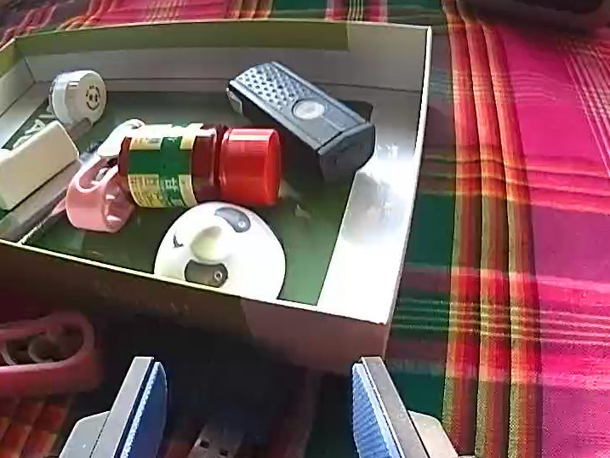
1. If someone looks at a mirrored copy of this photo, which side, right or left, should they search for the pink clip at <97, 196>?
right
2. If a report wrongly lists one of the green-rimmed cardboard box at <343, 238> or the pink clip as the smaller, which one does it list?
the green-rimmed cardboard box
3. Which word should not go in the gap of 'in real life, the green-rimmed cardboard box at <343, 238> is ___ than the pink clip', bigger or smaller?
smaller
4. From the point of view of a person staring straight into this camera, is the pink clip toward their left or right?
right
